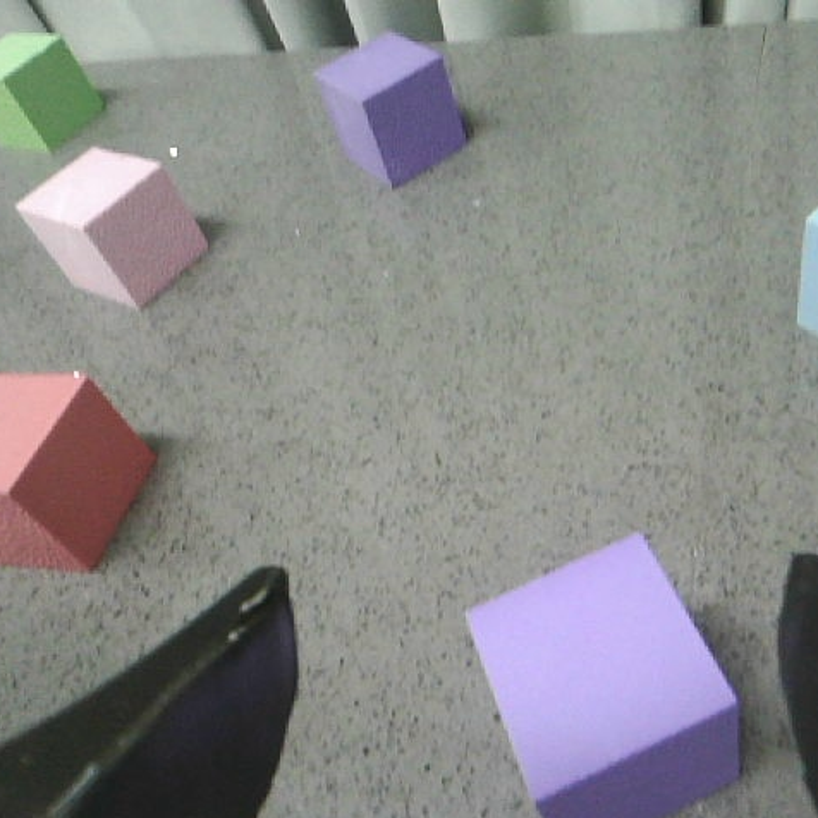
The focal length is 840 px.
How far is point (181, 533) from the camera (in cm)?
37.8
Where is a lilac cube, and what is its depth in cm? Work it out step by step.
Pixel: (602, 676)
Edge pixels: (510, 741), (708, 648)
Apparent size = √((708 - 510)² + (741 - 648)²) = 219 px
Real size ≈ 6.0 cm
Depth = focal length · real size / apparent size = 840 · 6.0 / 219 = 23.0 cm
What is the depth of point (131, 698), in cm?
7.6
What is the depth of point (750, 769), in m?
0.27
